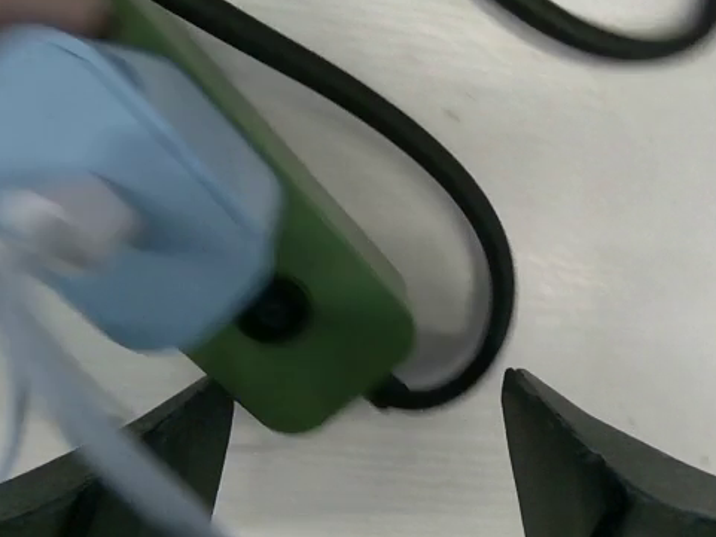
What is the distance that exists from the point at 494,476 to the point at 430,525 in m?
0.027

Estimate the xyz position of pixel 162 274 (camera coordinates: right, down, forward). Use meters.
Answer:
(-0.027, 0.001, 0.083)

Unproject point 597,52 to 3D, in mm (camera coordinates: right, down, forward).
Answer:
(60, -54, 141)

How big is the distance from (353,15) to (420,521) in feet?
0.498

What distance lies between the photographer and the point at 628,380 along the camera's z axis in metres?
0.174

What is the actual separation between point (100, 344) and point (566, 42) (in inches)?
5.71

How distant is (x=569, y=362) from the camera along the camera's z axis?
6.74 inches

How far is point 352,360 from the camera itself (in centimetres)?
13.7

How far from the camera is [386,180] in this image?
0.152 metres

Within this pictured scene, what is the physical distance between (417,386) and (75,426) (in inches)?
3.83

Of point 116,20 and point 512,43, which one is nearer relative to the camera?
point 116,20

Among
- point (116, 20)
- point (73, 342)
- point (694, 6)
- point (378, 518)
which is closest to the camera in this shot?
point (116, 20)

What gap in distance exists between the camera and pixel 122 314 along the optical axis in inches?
3.40

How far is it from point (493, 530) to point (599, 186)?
11.7cm

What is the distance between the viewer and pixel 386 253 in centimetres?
15.8

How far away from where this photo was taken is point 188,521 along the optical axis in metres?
0.116

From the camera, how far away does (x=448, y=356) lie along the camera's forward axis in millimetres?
168

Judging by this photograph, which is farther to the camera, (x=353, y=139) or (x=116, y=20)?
(x=353, y=139)

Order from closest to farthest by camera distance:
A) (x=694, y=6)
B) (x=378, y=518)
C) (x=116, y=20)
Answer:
(x=116, y=20)
(x=694, y=6)
(x=378, y=518)

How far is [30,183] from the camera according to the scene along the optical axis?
0.255ft

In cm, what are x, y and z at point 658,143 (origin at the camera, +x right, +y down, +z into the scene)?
(8.2, -3.4, 15.2)

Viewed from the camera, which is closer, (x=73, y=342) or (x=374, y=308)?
(x=374, y=308)

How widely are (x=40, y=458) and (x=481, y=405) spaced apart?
0.130 meters
